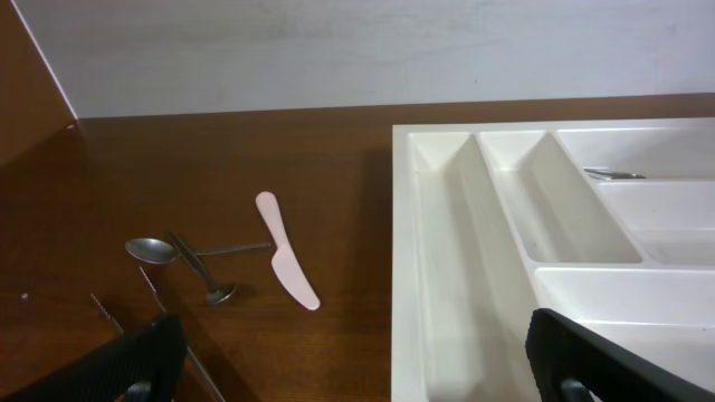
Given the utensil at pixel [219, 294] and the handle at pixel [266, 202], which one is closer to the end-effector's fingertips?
utensil
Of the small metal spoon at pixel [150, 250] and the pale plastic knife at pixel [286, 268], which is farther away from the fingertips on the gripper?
small metal spoon
